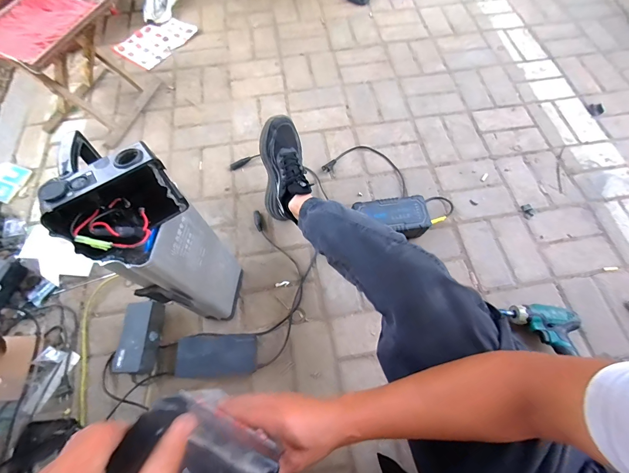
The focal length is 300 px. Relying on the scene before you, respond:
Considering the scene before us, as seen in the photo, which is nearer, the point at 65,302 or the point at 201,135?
the point at 65,302

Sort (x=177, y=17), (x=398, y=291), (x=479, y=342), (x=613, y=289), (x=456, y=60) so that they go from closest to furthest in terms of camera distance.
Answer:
(x=479, y=342) → (x=398, y=291) → (x=613, y=289) → (x=456, y=60) → (x=177, y=17)

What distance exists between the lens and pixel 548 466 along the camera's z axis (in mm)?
338

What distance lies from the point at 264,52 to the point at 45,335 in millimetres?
1125

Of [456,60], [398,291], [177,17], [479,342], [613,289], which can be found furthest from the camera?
[177,17]

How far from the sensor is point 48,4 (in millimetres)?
840

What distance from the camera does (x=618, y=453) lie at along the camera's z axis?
223 millimetres

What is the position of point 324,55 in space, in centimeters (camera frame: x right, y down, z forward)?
(3.7, -67.9, 113.7)

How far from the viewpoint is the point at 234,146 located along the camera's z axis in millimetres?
974

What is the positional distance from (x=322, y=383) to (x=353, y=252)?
343 mm

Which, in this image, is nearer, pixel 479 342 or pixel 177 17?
pixel 479 342

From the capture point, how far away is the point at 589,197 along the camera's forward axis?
0.855 m

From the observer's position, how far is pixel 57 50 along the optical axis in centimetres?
76.0

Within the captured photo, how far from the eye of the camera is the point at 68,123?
100.5 centimetres

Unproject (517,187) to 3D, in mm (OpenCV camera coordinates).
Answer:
(582, -139, 868)

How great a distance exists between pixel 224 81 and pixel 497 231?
39.58 inches

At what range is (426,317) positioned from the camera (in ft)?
1.340

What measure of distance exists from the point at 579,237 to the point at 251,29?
1302 millimetres

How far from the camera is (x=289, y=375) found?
0.687 m

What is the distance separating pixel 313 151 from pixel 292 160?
0.246 meters

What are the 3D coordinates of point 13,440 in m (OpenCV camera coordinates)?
(-0.639, 0.433, 0.643)

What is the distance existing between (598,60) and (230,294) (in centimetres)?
139.4

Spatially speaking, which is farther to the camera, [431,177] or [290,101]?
[290,101]
